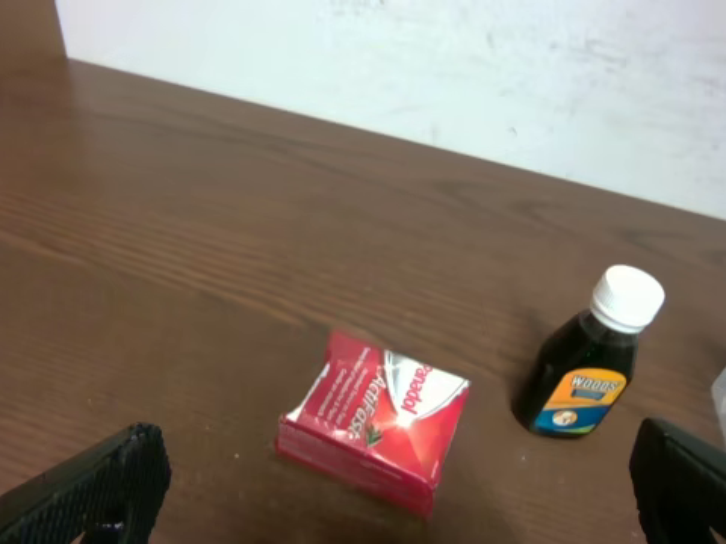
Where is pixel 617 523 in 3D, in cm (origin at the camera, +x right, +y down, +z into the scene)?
(13.6, 13.4, 25.3)

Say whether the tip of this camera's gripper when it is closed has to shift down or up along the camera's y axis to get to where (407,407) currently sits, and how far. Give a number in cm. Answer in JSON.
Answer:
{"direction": "down", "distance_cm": 3.6}

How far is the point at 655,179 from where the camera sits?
1.837 ft

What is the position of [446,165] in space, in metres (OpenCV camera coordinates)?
(0.099, -0.125, 0.570)

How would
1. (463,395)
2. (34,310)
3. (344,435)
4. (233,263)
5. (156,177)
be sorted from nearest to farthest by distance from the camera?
(344,435)
(463,395)
(34,310)
(233,263)
(156,177)

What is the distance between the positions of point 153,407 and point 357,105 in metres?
0.445

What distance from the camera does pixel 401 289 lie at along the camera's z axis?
1.258 feet

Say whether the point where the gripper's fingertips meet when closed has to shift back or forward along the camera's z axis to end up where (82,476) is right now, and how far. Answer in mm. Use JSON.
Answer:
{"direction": "back", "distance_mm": 22}

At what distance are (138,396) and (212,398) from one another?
0.132 ft

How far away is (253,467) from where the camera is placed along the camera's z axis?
0.840 ft

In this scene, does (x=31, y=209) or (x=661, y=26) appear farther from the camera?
(x=661, y=26)

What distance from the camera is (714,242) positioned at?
1.673 feet

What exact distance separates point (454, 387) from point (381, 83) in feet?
1.406

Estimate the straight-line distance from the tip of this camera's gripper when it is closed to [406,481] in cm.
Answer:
15.4

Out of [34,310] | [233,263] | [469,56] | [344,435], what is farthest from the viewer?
[469,56]

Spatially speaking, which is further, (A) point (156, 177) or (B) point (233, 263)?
(A) point (156, 177)

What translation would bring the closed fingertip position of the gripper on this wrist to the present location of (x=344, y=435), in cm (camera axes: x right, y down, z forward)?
(-1.3, 4.6, 14.4)

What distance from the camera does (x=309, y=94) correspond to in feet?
2.015

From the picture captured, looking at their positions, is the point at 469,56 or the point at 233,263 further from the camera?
the point at 469,56

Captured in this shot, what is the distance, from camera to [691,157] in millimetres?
535

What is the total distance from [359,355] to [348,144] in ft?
1.197

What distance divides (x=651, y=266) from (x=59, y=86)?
690mm

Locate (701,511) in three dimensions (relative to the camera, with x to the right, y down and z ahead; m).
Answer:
(0.052, 0.037, 0.072)

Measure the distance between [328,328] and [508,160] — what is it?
0.367m

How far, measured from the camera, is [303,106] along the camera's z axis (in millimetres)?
626

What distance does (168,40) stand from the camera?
62.6cm

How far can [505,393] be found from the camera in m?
0.314
